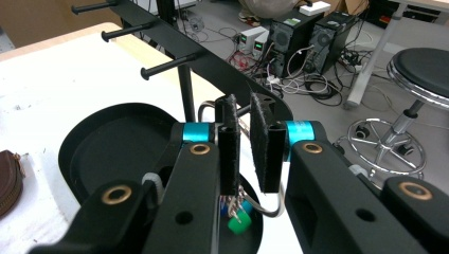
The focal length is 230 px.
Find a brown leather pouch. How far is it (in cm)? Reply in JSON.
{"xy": [12, 170], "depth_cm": 27.4}
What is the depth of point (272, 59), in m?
1.558
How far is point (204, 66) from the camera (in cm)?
16.5
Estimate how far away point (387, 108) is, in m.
1.445
